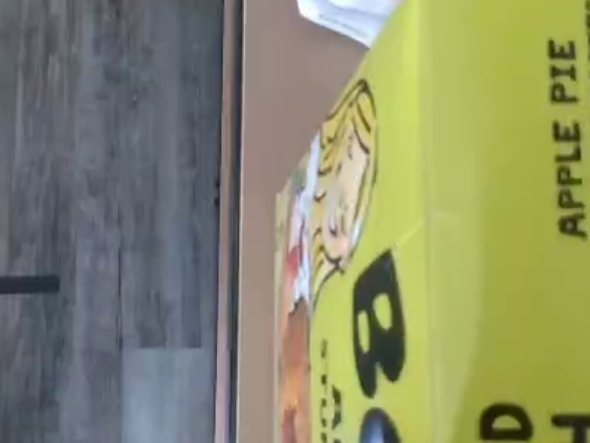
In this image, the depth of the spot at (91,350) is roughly 965 mm.
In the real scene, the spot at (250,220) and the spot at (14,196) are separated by 778 mm, point to point.
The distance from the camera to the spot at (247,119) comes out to 280 mm.
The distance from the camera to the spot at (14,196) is 993 mm.
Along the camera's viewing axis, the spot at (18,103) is 1016 mm out.
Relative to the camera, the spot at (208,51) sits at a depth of 1052 mm.
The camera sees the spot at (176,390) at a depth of 966 mm.
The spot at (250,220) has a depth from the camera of 273 mm.
